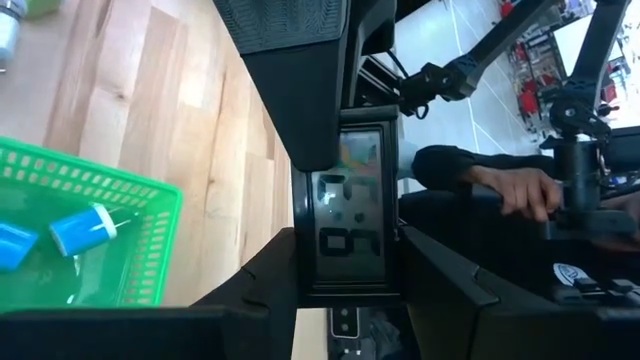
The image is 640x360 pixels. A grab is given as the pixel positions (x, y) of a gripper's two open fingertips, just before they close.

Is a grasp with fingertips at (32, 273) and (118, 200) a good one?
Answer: No

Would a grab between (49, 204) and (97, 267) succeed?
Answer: Yes

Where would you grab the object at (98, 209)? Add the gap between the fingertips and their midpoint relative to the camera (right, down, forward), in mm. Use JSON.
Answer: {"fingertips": [[36, 253], [117, 217]], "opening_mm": 59, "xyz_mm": [-198, 42, 262]}

